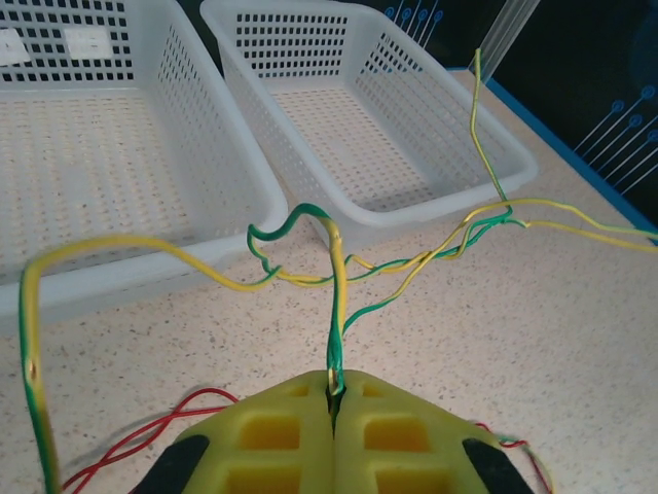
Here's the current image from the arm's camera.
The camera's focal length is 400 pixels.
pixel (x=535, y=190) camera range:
23.2 inches
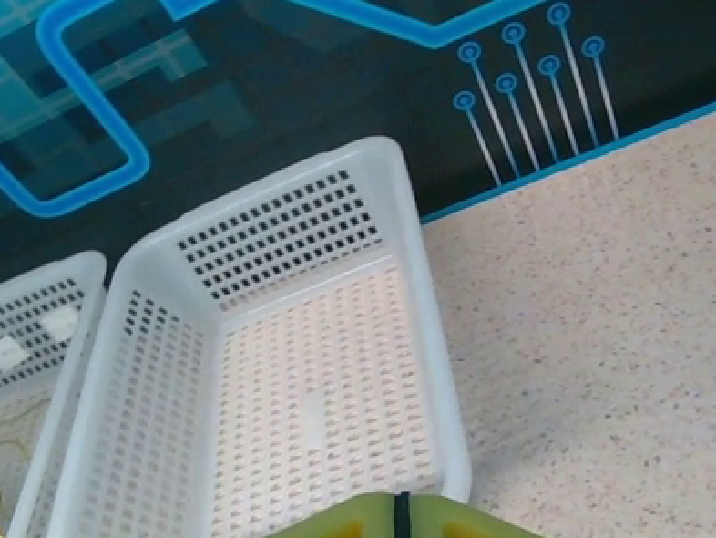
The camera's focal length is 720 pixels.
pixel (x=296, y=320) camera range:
24.5 inches
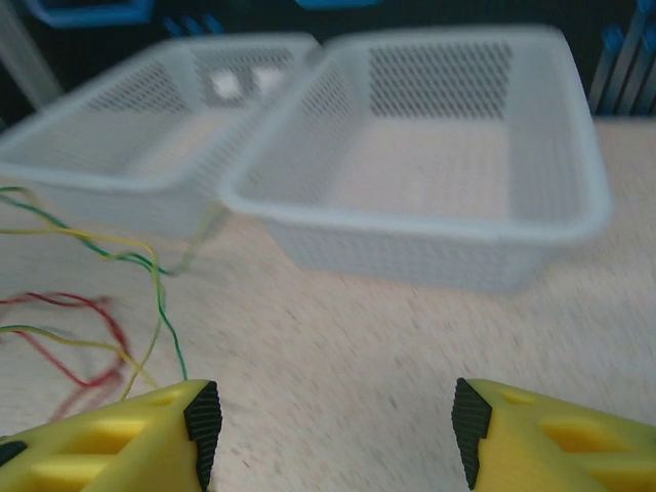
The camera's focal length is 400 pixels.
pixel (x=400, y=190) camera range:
17.0 inches
